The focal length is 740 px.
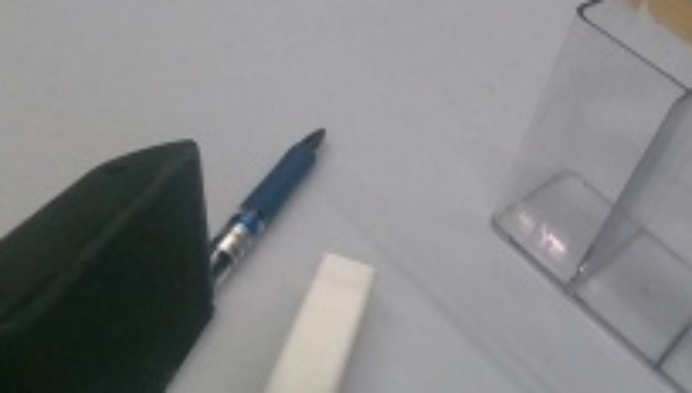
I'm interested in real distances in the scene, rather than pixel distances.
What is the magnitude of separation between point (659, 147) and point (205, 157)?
0.168 m

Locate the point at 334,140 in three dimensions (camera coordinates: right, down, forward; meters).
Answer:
(-0.004, -0.024, 0.310)

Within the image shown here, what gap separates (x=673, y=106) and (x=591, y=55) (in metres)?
0.032

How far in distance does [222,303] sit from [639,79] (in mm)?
149

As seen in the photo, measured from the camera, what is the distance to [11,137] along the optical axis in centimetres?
28.4

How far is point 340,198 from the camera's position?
11.36 inches

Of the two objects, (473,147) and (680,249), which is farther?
(473,147)

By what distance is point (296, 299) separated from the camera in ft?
0.835

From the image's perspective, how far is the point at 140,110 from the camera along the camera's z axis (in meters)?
0.304

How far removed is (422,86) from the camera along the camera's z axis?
34.5 cm

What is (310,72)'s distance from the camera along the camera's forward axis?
0.339 meters

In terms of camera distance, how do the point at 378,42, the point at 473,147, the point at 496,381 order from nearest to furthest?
the point at 496,381 < the point at 473,147 < the point at 378,42

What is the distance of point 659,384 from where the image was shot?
25.3cm

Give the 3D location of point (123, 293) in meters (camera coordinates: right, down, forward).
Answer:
(-0.021, 0.009, 0.076)

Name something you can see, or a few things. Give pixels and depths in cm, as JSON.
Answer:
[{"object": "pen", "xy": [266, 191], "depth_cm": 27.1}, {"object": "organizer", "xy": [680, 211], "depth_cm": 21.8}]

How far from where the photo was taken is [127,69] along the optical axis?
32.0 centimetres

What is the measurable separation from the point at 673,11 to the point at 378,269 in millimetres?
143

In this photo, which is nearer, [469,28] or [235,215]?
[235,215]
